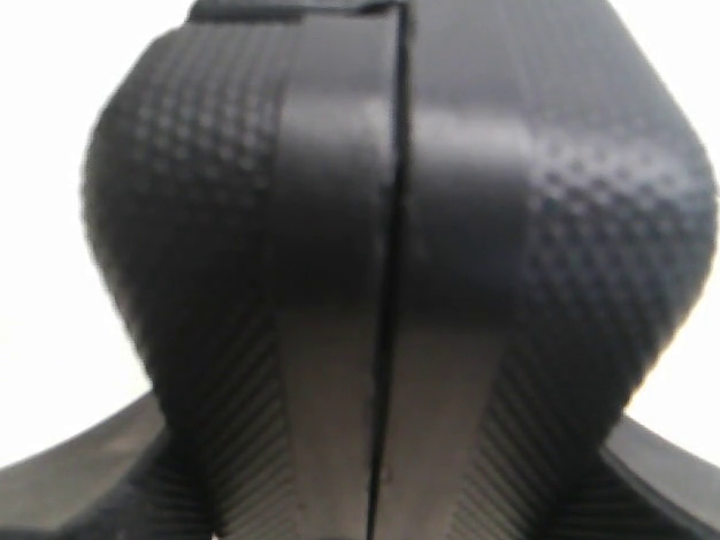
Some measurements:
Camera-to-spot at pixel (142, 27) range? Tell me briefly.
Somewhere near 0.426 metres.

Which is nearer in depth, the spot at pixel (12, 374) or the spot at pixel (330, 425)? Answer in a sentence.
The spot at pixel (330, 425) is the nearer one.

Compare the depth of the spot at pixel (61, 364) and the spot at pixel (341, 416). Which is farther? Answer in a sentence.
The spot at pixel (61, 364), it's more distant.

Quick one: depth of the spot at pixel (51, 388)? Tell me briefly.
Roughly 0.232 metres from the viewpoint.

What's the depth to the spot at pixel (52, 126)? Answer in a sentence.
The camera is 0.325 metres from the spot at pixel (52, 126).

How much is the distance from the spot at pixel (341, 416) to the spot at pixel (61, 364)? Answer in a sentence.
It's about 0.217 metres.

